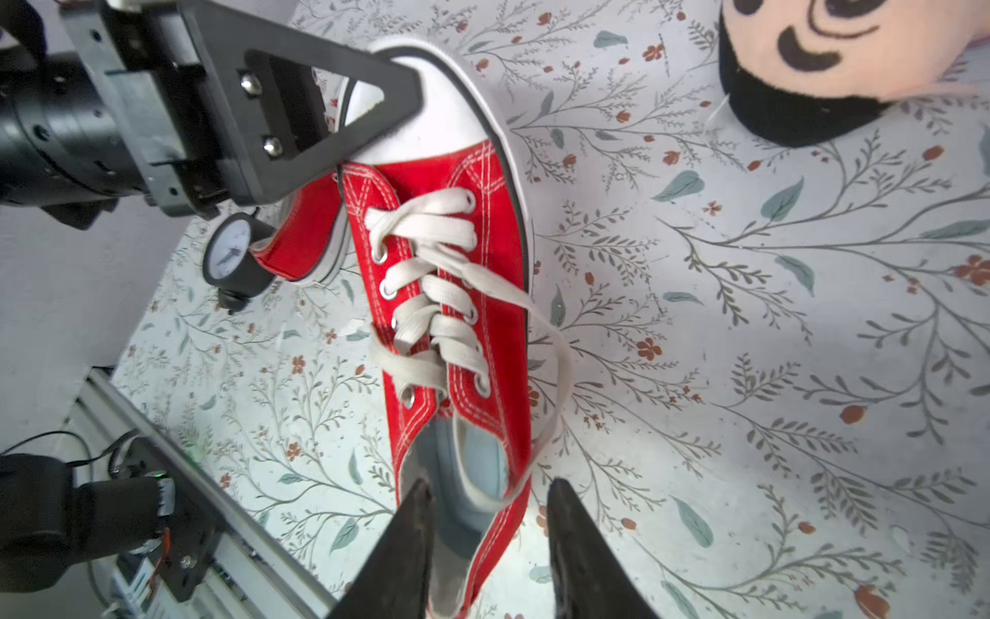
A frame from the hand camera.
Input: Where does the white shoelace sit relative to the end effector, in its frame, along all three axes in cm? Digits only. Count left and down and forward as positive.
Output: [+3.1, -5.2, +8.2]
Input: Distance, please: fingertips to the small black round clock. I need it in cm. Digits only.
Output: 41.2
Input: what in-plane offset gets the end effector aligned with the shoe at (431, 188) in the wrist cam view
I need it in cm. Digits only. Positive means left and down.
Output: [+2.8, -6.1]
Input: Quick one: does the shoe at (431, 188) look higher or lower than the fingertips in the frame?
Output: higher
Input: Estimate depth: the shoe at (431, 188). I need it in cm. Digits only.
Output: 15.6
